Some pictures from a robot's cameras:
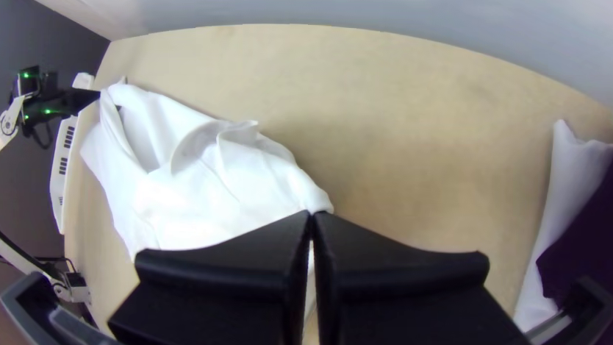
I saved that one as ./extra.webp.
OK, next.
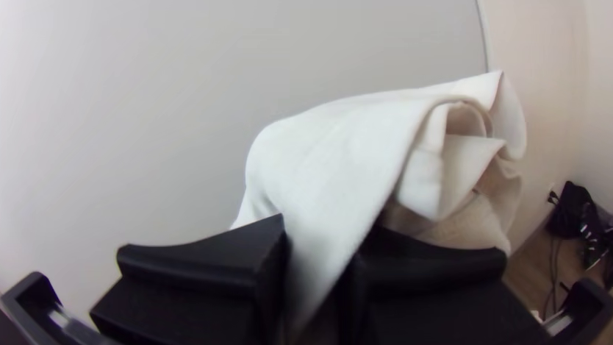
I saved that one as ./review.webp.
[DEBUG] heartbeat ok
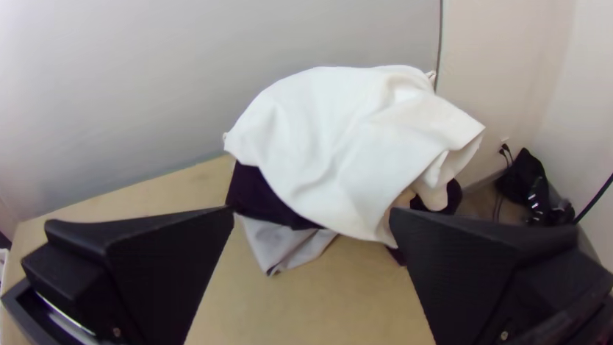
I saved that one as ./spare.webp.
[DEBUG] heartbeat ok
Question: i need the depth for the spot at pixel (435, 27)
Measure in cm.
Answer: Approximately 49.0 cm

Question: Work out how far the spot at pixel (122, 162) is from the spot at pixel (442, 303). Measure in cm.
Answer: Approximately 73.3 cm

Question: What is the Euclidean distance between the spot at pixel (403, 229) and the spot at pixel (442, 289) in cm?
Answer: Approximately 3.2 cm

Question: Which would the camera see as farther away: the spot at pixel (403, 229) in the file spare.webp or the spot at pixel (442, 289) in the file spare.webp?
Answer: The spot at pixel (403, 229) in the file spare.webp

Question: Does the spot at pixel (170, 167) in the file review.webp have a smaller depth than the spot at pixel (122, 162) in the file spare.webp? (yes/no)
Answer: Yes

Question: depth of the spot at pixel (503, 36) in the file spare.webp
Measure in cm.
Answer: Approximately 52.1 cm

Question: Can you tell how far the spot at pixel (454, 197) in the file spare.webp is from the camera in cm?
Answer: Approximately 27.5 cm

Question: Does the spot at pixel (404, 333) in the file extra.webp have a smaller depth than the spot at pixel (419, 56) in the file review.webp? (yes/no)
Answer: Yes

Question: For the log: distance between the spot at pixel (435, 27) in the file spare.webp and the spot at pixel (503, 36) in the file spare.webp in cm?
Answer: Approximately 30.4 cm

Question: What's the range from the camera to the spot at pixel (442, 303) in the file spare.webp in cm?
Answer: Approximately 6.5 cm

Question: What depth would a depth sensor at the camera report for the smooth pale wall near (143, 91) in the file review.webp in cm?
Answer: Approximately 24.4 cm

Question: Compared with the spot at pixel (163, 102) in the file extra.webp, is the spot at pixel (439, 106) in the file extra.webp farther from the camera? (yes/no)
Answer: No

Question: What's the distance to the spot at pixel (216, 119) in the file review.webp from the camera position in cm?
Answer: Approximately 28.4 cm

